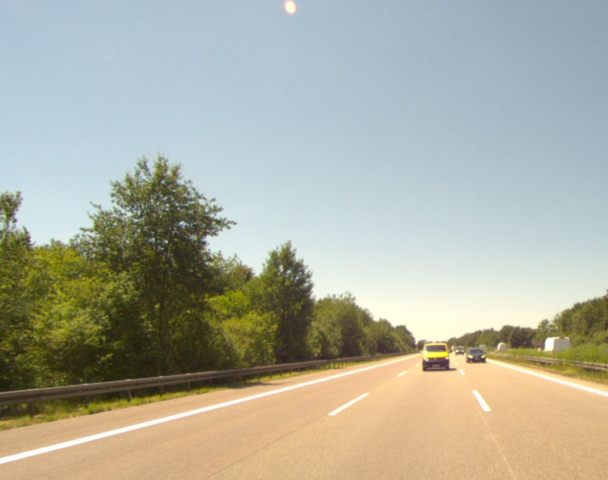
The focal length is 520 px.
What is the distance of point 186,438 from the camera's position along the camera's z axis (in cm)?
1072

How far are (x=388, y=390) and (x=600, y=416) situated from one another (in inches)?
410

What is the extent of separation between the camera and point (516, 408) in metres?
12.1

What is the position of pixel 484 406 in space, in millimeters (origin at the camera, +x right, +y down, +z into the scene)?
(4766, 4358, 12777)

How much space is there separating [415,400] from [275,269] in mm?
33180

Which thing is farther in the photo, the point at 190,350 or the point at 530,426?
the point at 190,350

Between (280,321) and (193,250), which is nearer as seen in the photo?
(193,250)

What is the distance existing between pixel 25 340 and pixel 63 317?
3.82 metres

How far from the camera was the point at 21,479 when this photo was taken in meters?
7.98

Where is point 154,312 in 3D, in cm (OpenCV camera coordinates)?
(-706, 386, 2873)

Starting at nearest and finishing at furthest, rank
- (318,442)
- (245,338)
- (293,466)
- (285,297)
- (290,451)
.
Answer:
(293,466) → (290,451) → (318,442) → (245,338) → (285,297)

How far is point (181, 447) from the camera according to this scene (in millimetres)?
9527

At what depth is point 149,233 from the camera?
28524 mm

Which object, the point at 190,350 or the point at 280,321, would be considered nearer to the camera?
the point at 190,350

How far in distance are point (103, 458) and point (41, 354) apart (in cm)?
1701

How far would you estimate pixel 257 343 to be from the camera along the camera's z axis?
4094cm

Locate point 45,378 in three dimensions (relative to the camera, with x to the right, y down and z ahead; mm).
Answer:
(-9410, 5493, 22288)

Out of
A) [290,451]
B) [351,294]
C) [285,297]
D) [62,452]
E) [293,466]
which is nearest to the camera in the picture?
[293,466]

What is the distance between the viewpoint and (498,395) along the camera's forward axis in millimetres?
15487

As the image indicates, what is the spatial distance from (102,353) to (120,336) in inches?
73.4

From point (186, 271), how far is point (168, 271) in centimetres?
75

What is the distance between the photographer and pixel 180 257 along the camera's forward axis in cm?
2805

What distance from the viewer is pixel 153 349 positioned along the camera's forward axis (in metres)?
28.6
